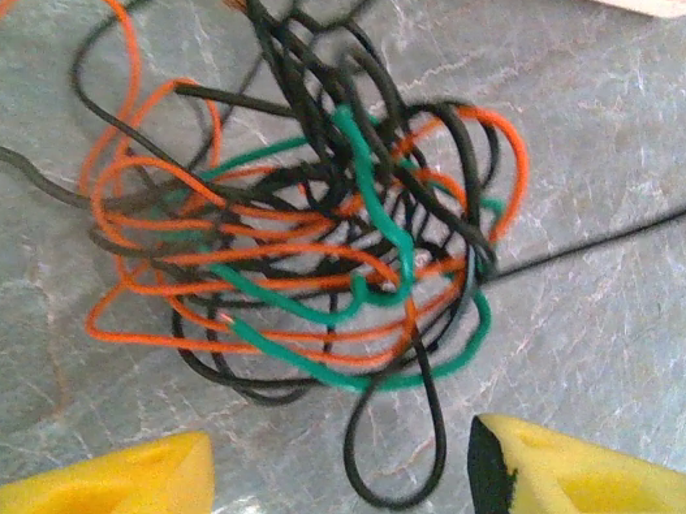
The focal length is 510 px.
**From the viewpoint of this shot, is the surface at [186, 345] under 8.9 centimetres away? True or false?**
false

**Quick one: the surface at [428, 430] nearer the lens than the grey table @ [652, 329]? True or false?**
true

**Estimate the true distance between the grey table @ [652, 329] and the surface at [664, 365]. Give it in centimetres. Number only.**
2.7

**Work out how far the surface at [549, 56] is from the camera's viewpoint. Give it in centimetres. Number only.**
23.9

